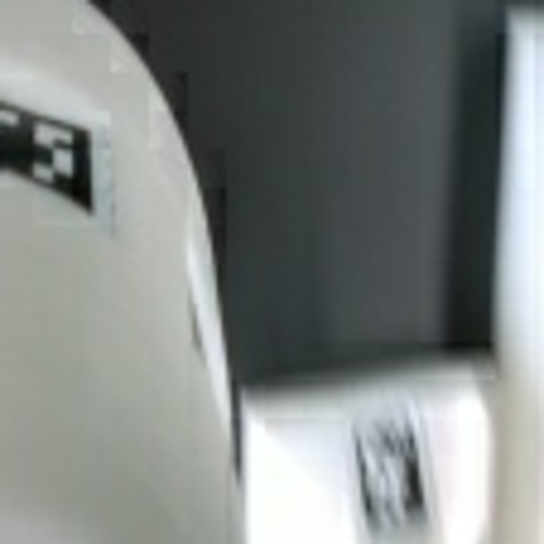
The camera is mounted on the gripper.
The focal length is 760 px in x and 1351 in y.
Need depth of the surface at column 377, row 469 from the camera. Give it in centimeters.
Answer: Somewhere near 23.9 cm.
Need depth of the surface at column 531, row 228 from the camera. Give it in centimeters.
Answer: Somewhere near 24.0 cm.
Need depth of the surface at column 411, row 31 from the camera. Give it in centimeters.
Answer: Somewhere near 24.5 cm.
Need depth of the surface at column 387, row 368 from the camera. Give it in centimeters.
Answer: Somewhere near 25.9 cm.
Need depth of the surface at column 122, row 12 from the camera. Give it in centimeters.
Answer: Somewhere near 21.9 cm.
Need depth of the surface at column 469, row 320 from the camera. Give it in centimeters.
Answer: Somewhere near 26.5 cm.
